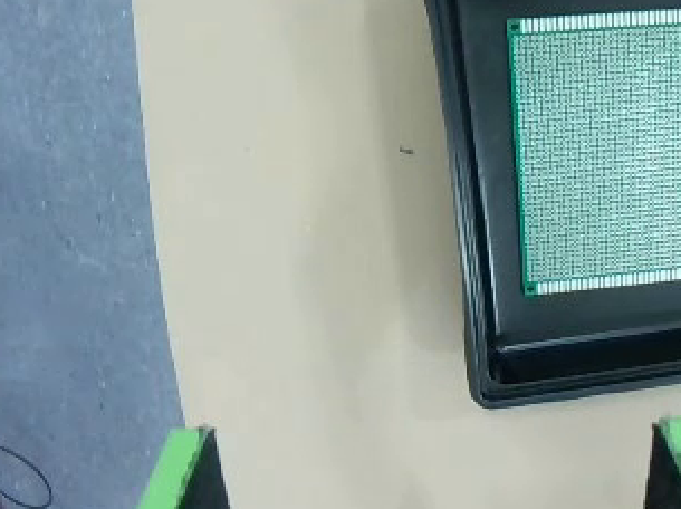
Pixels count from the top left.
Distance of the point at (269,309) from the lens? (Unit: centimeters) Tell me briefly.

36.0 cm.

I'm trying to figure out if the point at (628,251) or the point at (39,103) is closer to the camera. Which? Answer in a sentence.

The point at (628,251) is the nearer one.

distance camera the point at (16,483)
(Unit: centimeters) Answer in a sentence.

I'd say 154.9 cm.

Work out how far the point at (269,309) is from the point at (331,114). (Unit: centimeters) Tell me briefly.

Approximately 9.3 cm.

I want to know how far the point at (331,114) is from the camera. (Unit: centimeters) Answer in a sentence.

It's 32.5 cm away.

For this image, determine the depth of the point at (284,295). (Unit: centimeters) Tell me briefly.

Estimated at 35.7 cm.

what's the real distance the point at (628,251) to the point at (39,103)
(Unit: centimeters) Tell me briefly.

About 113.5 cm apart.

Depth of the point at (561,338) from the viewer? (Unit: centimeters) Answer in a sentence.

That's 34.8 cm.

